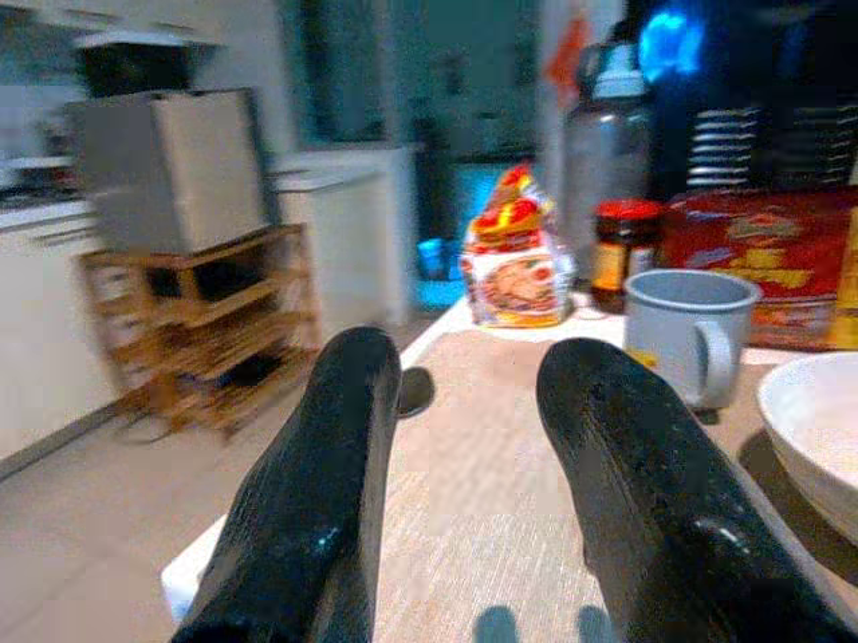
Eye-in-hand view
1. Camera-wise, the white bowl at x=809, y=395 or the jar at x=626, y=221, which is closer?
The white bowl
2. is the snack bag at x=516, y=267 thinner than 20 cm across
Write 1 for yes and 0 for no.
1
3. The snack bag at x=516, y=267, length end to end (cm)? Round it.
Around 14 cm
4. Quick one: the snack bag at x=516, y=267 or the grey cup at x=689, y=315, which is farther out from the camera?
The snack bag
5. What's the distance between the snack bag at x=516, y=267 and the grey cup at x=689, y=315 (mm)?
Around 190 mm
